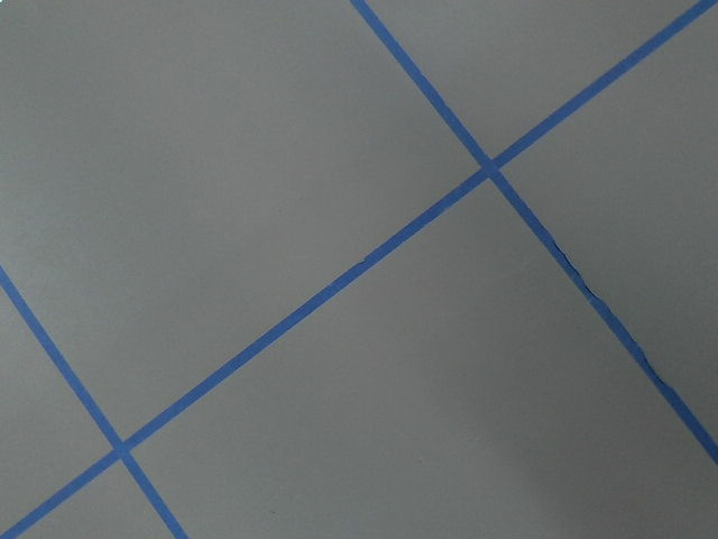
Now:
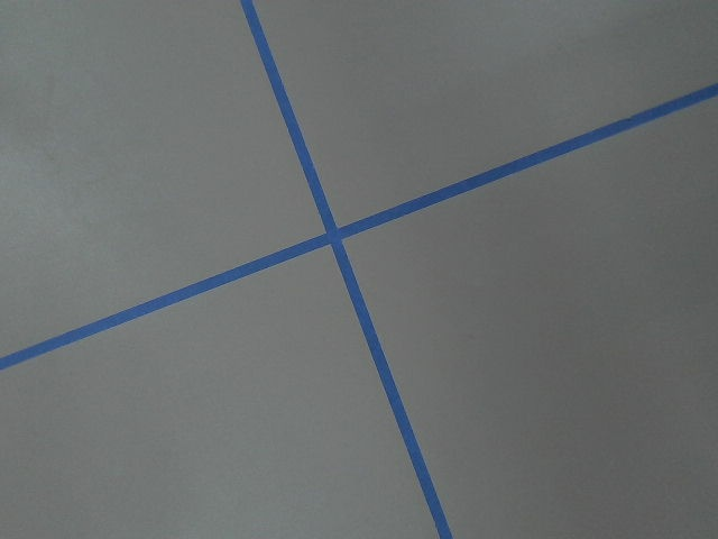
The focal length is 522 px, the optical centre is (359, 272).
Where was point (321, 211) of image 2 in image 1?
[105, 428]
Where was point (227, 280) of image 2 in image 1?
[37, 516]
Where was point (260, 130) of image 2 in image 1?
[29, 365]
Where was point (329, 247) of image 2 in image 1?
[119, 464]
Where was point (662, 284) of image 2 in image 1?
[438, 411]
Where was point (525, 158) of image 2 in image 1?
[279, 325]
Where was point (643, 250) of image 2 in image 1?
[412, 384]
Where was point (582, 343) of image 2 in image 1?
[380, 488]
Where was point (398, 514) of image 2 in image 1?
out of view
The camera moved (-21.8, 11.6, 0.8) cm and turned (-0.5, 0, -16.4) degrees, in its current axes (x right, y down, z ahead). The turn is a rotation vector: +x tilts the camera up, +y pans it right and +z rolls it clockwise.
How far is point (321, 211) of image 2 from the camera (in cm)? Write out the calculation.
Same point in image 1: (105, 428)
Lens distortion: small
Corrected for the turn = (105, 428) rotated by (0.5, 0, 16.4) degrees = (72, 345)
Disparity in x = 72 - 321 = -249 px
Pixels from centre = 72 - 359 = -287 px
Depth = (focal length * move right - pixels from centre * move ahead) / disparity = (522 * (-21.8) - (-287) * 0.8) / (-249) = (-11379.6 - (-229.6)) / (-249) = -11150 / (-249) = 44.8 cm
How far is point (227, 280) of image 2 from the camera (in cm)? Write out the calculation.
Same point in image 1: (37, 516)
Lens distortion: small
Corrected for the turn = (37, 516) rotated by (0.5, 0, 16.4) degrees = (-17, 410)
Disparity in x = -17 - 227 = -244 px
Pixels from centre = -17 - 359 = -376 px
Depth = (focal length * move right - pixels from centre * move ahead) / disparity = (522 * (-21.8) - (-376) * 0.8) / (-244) = (-11379.6 - (-300.8)) / (-244) = -11078.8 / (-244) = 45.4 cm
